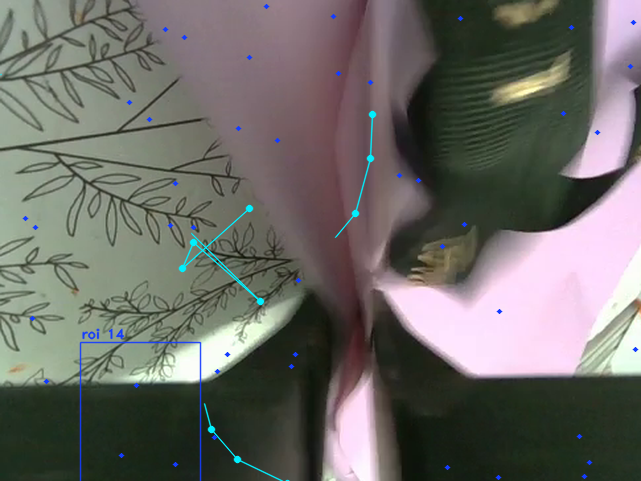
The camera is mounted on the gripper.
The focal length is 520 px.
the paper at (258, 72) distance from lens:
10 cm
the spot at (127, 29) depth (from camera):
9 cm
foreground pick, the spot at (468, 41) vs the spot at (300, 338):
the spot at (468, 41)
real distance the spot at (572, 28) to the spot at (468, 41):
2 cm
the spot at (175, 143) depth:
10 cm
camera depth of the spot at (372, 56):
11 cm
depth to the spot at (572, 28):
9 cm
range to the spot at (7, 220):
9 cm
